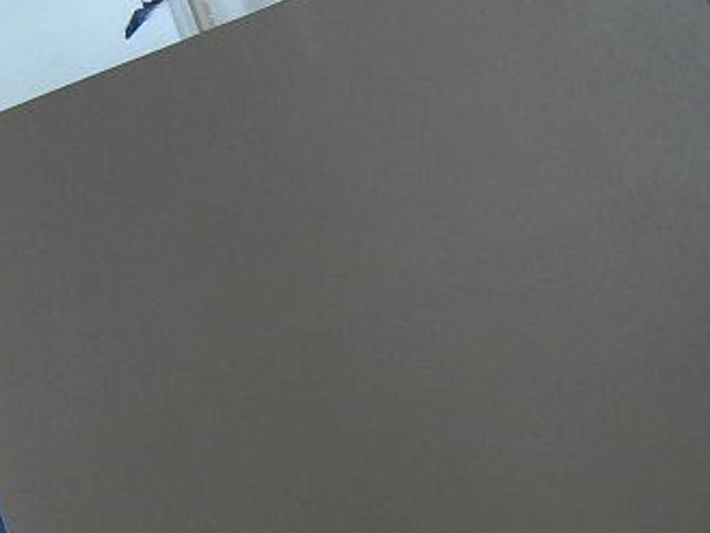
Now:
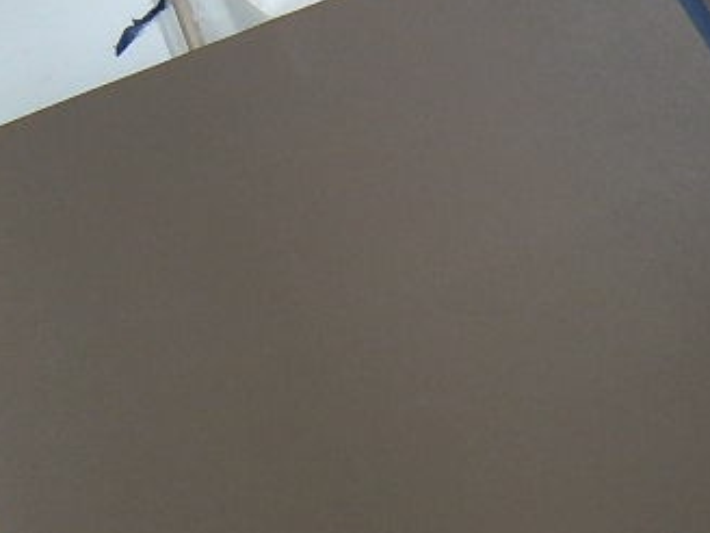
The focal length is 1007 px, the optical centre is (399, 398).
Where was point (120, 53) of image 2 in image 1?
[129, 35]
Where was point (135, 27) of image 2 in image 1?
[144, 9]
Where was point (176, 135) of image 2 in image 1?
[188, 117]
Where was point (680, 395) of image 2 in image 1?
[696, 378]
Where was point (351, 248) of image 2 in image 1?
[365, 230]
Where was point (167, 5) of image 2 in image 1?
out of view
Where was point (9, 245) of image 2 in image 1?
[21, 228]
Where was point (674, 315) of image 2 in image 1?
[690, 297]
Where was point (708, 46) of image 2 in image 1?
out of view
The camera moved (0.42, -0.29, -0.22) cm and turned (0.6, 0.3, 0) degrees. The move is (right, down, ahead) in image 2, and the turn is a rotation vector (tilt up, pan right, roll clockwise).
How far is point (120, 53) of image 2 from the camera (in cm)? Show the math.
In image 1: (129, 35)
Lens distortion: small
Corrected for the turn = (129, 35) rotated by (-0.6, -0.3, 0) degrees = (124, 46)
Disparity in y = 46 - 53 = -7 px, too small to triangulate
Depth ~ 61.4 cm
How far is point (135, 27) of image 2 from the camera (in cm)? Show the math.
In image 1: (144, 9)
Lens distortion: small
Corrected for the turn = (144, 9) rotated by (-0.6, -0.3, 0) degrees = (139, 21)
Disparity in y = 21 - 27 = -6 px, too small to triangulate
Depth ~ 61.9 cm
